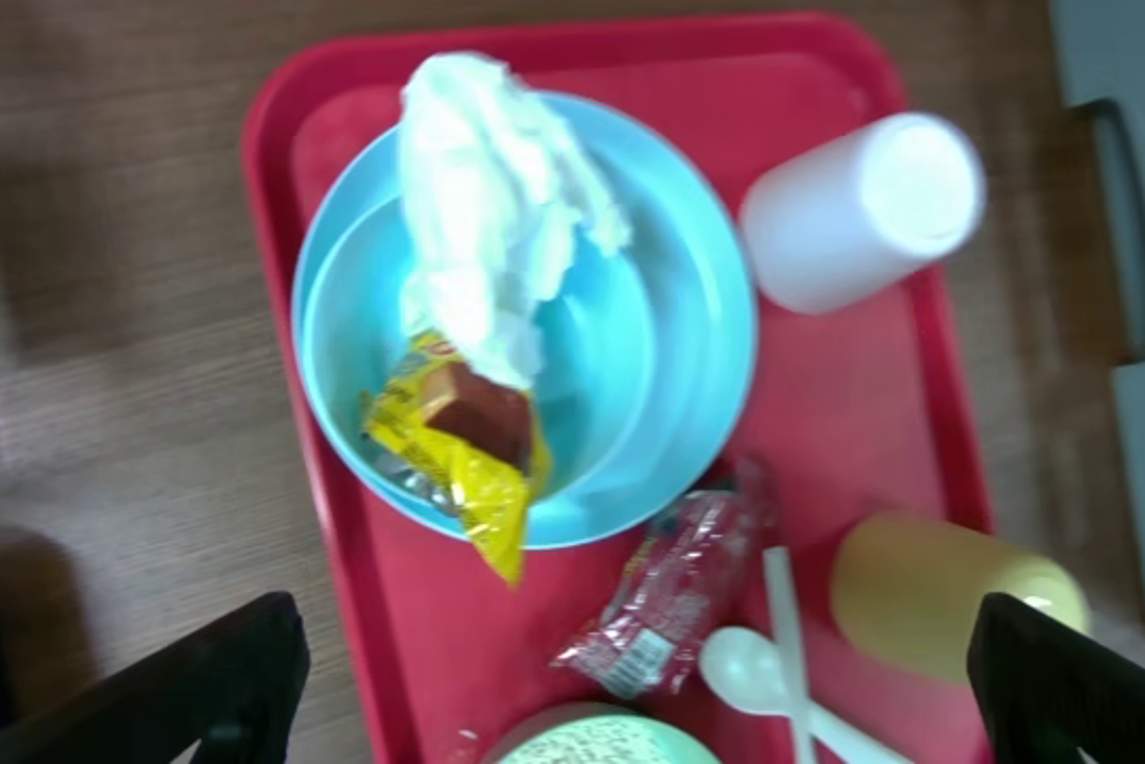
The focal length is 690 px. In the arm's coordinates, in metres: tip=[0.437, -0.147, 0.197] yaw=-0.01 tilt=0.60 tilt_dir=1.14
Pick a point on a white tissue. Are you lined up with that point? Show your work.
White tissue: pixel (503, 181)
Spot straight below the gripper: (529, 525)
Gap right in the image: about -0.012 m
Gap up in the image: about 0.107 m
Image right, in the arm's axes = (cos(yaw), sin(yaw)) = (cos(-0.01), sin(-0.01)) = (1.000, -0.010)
Image up, in the arm's axes = (-sin(yaw), cos(yaw)) = (0.010, 1.000)
Move = gap right * image right + gap up * image up = -0.012 * (1.000, -0.010) + 0.107 * (0.010, 1.000) = (-0.011, 0.107) m
New position = tip + move = (0.437, -0.147) + (-0.011, 0.107) = (0.426, -0.040) m
Length of the move = sqrt((-0.011)^2 + 0.107^2) = 0.108 m
Lined up (within 0.02 m)? 0.108 >= 0.02, so no
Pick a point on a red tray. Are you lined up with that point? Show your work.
Red tray: pixel (753, 85)
Spot straight below the gripper: (529, 525)
Gap right in the image: about 0.110 m
Gap up in the image: about 0.198 m
Image right, in the arm's axes = (cos(yaw), sin(yaw)) = (cos(-0.01), sin(-0.01)) = (1.000, -0.010)
Image up, in the arm's axes = (-sin(yaw), cos(yaw)) = (0.010, 1.000)
Move = gap right * image right + gap up * image up = 0.110 * (1.000, -0.010) + 0.198 * (0.010, 1.000) = (0.112, 0.197) m
New position = tip + move = (0.437, -0.147) + (0.112, 0.197) = (0.549, 0.050) m
Length of the move = sqrt(0.112^2 + 0.197^2) = 0.227 m
Lined up (within 0.02 m)? 0.227 >= 0.02, so no
